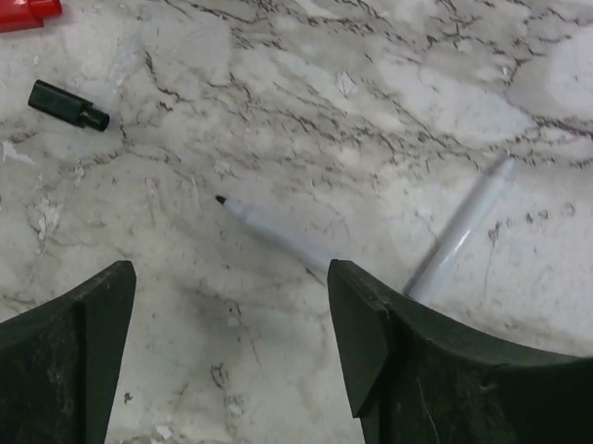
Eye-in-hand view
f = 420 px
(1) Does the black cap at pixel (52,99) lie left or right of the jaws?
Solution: left
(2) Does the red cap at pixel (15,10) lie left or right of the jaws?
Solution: left
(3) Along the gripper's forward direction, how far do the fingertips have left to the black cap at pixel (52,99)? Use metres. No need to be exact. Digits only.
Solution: 0.08
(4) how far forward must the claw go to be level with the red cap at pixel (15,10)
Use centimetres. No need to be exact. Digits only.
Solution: 10
